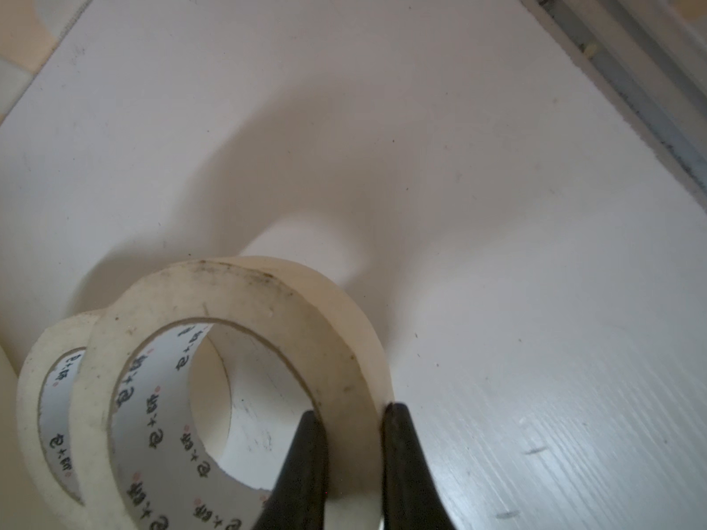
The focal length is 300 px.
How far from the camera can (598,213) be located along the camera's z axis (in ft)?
0.451

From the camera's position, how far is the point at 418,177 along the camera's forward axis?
0.495 ft

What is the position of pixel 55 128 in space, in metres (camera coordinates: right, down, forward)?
(-0.204, -0.087, 0.196)

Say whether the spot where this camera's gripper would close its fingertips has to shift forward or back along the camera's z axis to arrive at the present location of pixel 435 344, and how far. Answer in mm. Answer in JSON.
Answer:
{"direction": "forward", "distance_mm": 54}

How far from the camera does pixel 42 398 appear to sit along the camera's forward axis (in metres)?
0.158

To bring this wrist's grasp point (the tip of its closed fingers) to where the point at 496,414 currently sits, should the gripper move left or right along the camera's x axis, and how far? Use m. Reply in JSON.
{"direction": "right", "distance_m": 0.070}

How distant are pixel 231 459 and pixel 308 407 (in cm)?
5.8

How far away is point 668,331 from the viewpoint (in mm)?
133

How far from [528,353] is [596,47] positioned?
0.451 feet

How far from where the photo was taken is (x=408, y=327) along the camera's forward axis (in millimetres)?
152

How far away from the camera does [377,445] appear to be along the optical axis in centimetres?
7.8

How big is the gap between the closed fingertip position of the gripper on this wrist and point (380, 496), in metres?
0.020

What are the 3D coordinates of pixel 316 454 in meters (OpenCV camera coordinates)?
(-0.009, 0.044, 0.075)

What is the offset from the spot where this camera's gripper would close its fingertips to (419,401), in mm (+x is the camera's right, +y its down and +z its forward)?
(35, 15, 56)

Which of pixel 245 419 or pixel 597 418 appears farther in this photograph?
pixel 245 419

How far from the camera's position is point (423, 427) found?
0.152 meters

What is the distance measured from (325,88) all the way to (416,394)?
0.158 metres

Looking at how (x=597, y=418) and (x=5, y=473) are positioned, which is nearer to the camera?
(x=597, y=418)

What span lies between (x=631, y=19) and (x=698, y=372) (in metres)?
0.151

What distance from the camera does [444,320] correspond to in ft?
0.489

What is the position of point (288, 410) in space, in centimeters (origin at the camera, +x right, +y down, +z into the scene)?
(-3.6, 7.5, 16.5)

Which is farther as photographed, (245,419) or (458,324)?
(245,419)

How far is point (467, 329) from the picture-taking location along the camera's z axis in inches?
5.79

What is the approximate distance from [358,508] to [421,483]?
0.026m

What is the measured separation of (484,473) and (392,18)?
21.8 cm
